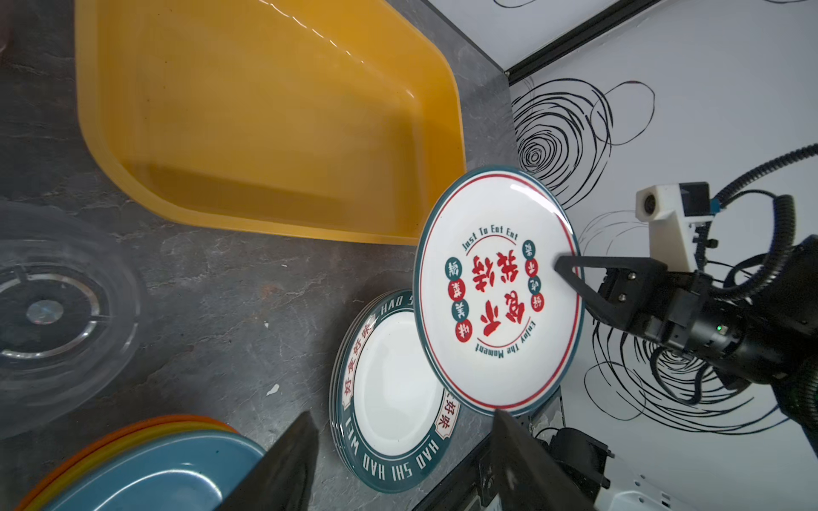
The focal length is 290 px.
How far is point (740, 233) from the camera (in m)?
0.508
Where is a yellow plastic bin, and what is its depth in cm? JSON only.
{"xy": [274, 118], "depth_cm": 27.6}
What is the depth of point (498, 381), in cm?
24.6
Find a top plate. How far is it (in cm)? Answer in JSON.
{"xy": [498, 311], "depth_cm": 25.8}
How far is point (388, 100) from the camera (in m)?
0.396
